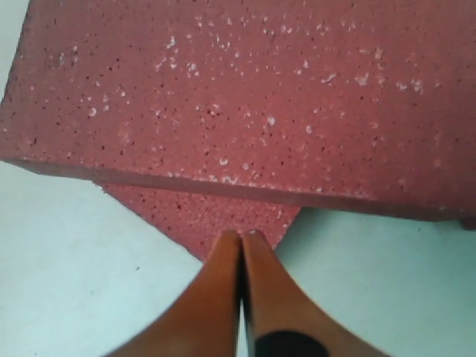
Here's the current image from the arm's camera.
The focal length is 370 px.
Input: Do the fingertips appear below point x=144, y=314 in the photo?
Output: No.
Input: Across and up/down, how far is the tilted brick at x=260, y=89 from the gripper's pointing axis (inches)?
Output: Shift 0.4 in to the right and 1.7 in up.
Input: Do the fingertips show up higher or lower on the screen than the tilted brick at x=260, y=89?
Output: The fingertips are lower in the shot.
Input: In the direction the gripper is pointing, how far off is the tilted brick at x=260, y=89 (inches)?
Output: Still 3.1 in.
